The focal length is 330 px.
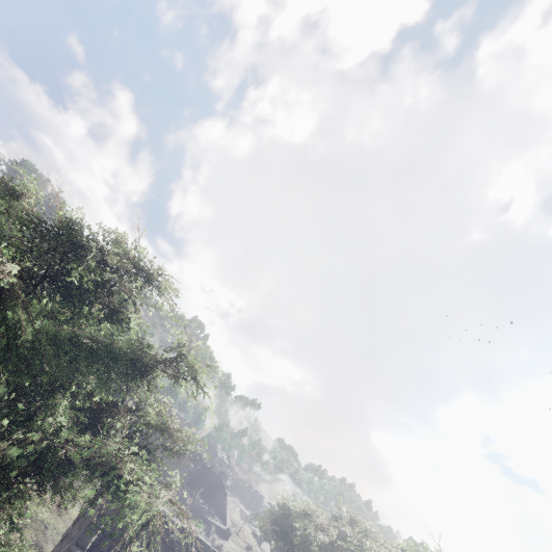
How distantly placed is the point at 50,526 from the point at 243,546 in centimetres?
3959

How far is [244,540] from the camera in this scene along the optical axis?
46.9m

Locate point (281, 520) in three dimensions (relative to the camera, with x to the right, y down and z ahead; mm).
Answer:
(285, 14650, 19463)

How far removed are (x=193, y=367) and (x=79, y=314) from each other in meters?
2.04

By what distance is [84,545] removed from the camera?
10.1 meters

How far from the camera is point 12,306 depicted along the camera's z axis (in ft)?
13.4

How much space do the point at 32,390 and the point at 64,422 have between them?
0.88 metres

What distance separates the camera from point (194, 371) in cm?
550

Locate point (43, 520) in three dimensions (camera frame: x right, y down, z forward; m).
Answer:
(-10.97, 11.53, 15.04)

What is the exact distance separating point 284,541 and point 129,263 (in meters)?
21.3

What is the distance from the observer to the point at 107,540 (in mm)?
11709

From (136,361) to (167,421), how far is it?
2.55 metres

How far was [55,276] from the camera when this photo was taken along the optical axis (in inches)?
217

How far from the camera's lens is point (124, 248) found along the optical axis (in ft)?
19.0

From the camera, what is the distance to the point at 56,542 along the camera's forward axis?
14.4m

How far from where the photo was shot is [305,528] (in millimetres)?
17616

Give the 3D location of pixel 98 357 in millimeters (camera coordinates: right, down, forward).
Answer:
(-2802, 1289, 5126)
